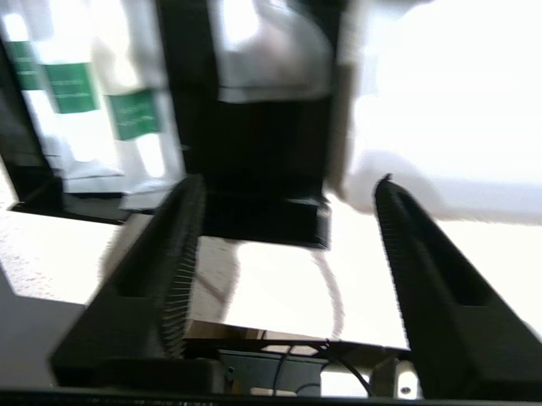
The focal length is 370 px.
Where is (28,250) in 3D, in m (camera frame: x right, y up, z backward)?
(-0.228, -0.044, -0.338)

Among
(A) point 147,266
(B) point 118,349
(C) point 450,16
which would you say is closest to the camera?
(B) point 118,349

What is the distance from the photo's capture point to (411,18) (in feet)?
0.690

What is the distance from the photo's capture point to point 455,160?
0.793ft

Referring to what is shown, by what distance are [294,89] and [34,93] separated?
15.8 cm

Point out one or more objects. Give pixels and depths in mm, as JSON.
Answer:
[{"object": "packets", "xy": [74, 89], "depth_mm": 209}]

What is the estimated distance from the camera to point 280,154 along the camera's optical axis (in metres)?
0.236

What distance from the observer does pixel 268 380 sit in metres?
0.432

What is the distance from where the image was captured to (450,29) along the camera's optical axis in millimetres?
210

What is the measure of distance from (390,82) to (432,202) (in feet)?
0.286

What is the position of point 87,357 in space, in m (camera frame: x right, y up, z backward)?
(-0.034, -0.029, -0.066)

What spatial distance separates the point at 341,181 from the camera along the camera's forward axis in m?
0.258

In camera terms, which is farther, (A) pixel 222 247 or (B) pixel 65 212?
(A) pixel 222 247

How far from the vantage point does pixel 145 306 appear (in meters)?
0.077

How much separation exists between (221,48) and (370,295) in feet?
0.697

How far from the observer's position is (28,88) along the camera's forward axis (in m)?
0.220

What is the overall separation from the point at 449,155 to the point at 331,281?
127 mm

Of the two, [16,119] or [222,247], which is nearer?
[16,119]
